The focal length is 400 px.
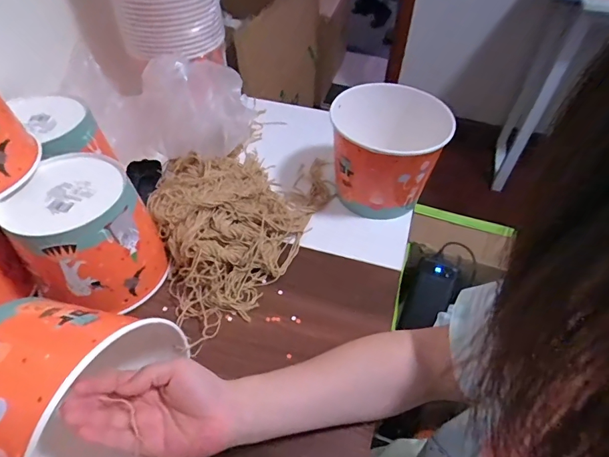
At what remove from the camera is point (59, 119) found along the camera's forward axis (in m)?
0.539

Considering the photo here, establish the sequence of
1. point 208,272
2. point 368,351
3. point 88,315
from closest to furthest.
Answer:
point 88,315
point 368,351
point 208,272

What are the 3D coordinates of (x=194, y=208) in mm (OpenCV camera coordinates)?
(-140, -26, 509)

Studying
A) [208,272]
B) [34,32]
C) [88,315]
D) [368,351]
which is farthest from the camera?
[34,32]

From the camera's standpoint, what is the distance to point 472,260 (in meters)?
0.766

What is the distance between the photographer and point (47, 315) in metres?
0.331

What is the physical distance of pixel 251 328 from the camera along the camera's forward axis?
18.67 inches

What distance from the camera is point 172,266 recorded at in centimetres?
51.9

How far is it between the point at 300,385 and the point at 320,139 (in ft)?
1.923

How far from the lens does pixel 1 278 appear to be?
1.488ft

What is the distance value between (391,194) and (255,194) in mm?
195

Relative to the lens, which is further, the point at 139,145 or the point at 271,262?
the point at 139,145

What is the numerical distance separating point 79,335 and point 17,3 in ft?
1.752

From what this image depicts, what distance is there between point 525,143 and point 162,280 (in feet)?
5.779

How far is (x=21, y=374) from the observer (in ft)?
0.935

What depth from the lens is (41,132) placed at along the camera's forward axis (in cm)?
52.3

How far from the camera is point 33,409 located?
0.267 meters

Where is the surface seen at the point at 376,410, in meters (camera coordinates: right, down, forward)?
(0.068, 0.171, 0.376)

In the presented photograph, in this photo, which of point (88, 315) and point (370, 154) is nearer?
point (88, 315)

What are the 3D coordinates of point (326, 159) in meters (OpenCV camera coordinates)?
(0.038, -0.120, 0.701)

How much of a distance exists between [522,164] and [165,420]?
2000 millimetres

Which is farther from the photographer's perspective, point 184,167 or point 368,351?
point 184,167

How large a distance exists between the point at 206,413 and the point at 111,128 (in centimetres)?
47.3
